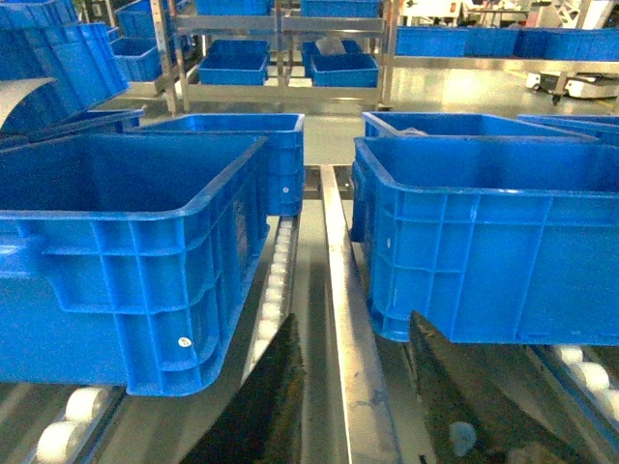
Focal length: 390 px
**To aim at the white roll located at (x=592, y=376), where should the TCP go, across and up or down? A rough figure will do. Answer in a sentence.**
In the plane perpendicular to the gripper's axis, the tool must move to align with the white roll located at (x=592, y=376) by 250 mm right and 226 mm down.

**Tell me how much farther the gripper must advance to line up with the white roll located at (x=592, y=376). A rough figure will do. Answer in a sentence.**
Along the tool axis, the white roll located at (x=592, y=376) sits beyond the tool tip by 172 mm.

